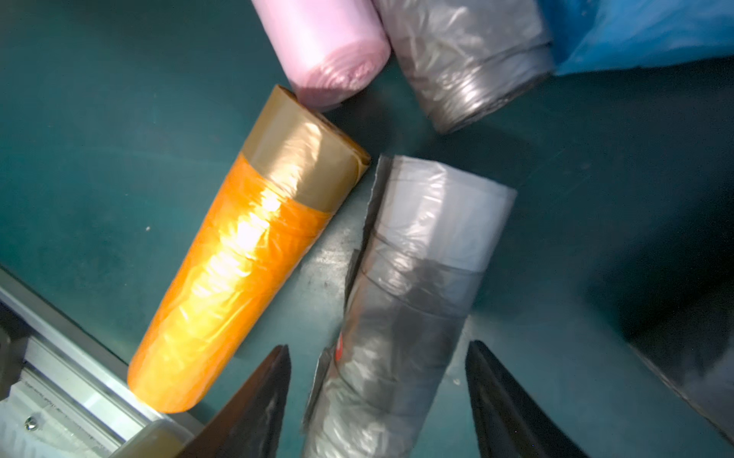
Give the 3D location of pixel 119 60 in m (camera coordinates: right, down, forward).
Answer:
(-0.142, -0.085, 0.148)

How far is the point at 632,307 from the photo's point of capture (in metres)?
0.11

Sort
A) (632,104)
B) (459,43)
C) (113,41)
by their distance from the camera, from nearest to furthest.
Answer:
1. (459,43)
2. (632,104)
3. (113,41)

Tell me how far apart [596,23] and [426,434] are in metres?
0.18

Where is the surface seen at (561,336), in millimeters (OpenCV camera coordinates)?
(92, 52, 121)

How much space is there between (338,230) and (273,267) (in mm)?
37

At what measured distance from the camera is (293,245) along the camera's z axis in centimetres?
11.1

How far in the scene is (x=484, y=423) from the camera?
0.07m

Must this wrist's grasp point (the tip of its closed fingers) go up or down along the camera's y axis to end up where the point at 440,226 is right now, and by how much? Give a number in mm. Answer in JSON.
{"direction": "up", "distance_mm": 49}

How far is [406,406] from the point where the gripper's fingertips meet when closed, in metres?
0.02

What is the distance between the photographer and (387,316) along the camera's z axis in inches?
3.66

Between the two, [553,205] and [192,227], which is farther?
[192,227]

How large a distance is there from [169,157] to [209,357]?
10.7cm

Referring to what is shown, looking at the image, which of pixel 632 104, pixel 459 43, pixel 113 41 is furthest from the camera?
pixel 113 41

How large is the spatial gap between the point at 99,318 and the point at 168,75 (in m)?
0.16

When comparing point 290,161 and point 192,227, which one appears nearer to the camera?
point 290,161

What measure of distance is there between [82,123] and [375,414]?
22.7cm

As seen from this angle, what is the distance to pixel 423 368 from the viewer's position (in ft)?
0.31

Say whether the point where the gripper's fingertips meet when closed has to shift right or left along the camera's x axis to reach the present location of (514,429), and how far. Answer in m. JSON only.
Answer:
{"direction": "right", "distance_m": 0.029}

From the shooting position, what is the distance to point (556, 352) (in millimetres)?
122

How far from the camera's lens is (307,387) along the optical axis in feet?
0.50

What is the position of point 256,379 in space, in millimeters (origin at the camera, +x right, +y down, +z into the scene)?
(-31, 42, 73)

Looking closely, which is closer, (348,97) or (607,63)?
(607,63)

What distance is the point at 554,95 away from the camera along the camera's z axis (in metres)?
0.11

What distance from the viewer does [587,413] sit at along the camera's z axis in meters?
0.12

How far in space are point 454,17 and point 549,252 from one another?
99mm

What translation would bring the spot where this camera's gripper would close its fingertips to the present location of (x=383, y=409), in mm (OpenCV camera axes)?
(2, 18, 5)
